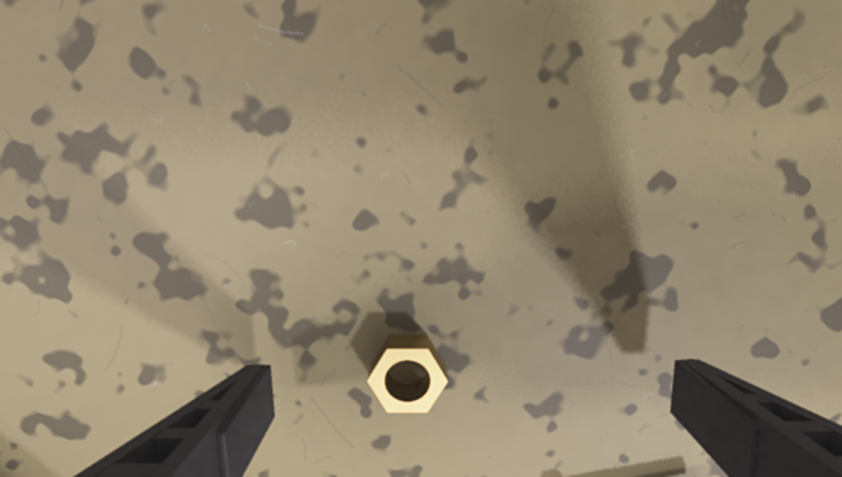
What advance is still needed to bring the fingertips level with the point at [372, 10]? 9 millimetres along the approach axis.
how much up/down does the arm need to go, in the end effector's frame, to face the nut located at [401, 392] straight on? Approximately 5 millimetres down.
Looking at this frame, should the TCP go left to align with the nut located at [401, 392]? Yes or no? yes
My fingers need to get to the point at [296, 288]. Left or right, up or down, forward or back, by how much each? Move the gripper 41 millimetres to the left, 20 millimetres up and 11 millimetres forward.
